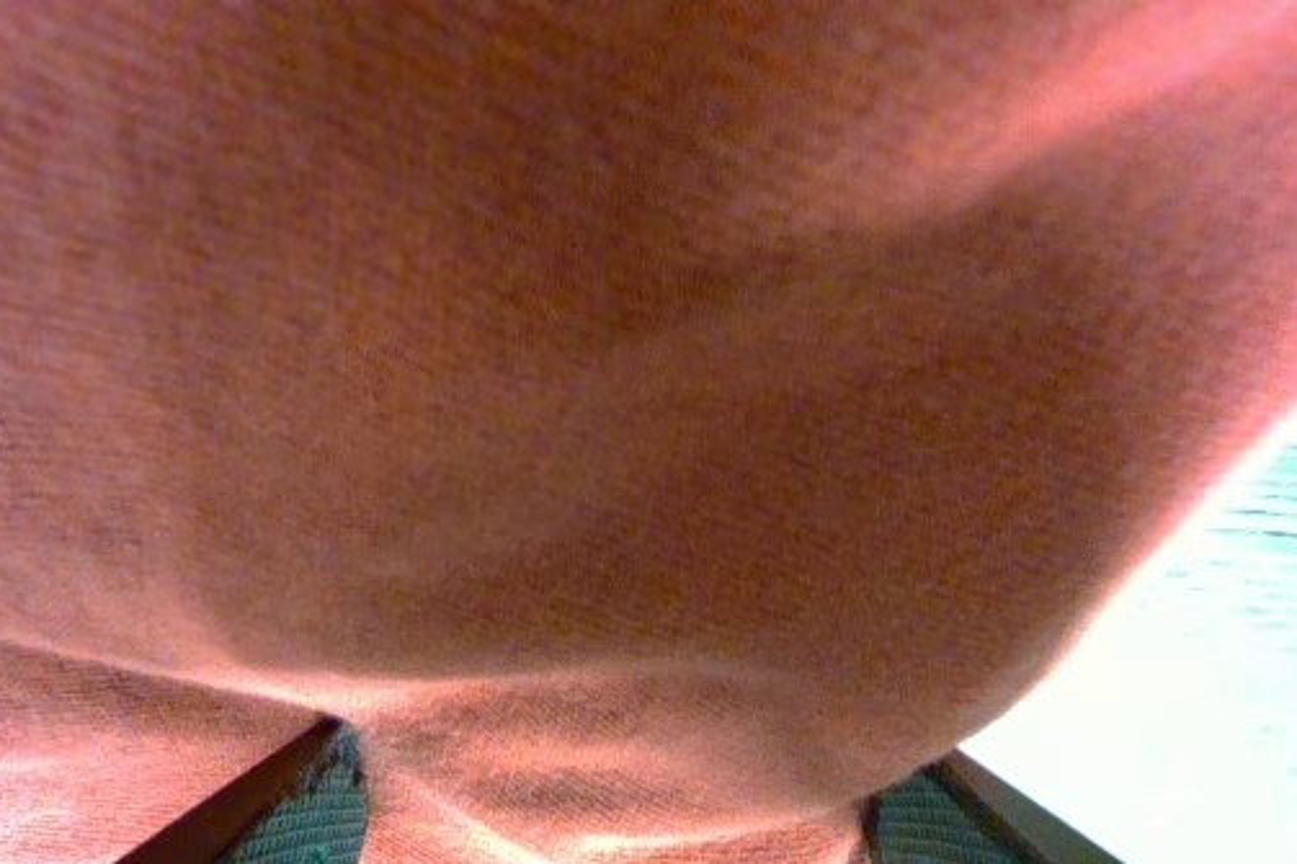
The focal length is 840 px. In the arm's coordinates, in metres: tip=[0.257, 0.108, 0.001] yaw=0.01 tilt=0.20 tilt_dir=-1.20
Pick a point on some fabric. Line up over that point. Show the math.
Fabric: at (578, 388)
Going straight down, the gripper lands at: (614, 732)
Gap right in the picture ≈ -0.003 m
Gap up in the picture ≈ 0.044 m
Picture right, in the arm's axes = (cos(yaw), sin(yaw)) = (cos(0.01), sin(0.01)) = (1.000, 0.010)
Picture up, in the arm's axes = (-sin(yaw), cos(yaw)) = (-0.010, 1.000)
Move = gap right × picture right + gap up × picture up = -0.003 × (1.000, 0.010) + 0.044 × (-0.010, 1.000) = (-0.003, 0.044) m
New position = tip + move = (0.257, 0.108) + (-0.003, 0.044) = (0.254, 0.152) m
Length of the move = √((-0.003)² + 0.044²) = 0.044 m
Lined up before the move (within 0.02 m)? 0.044 ≥ 0.02, so no
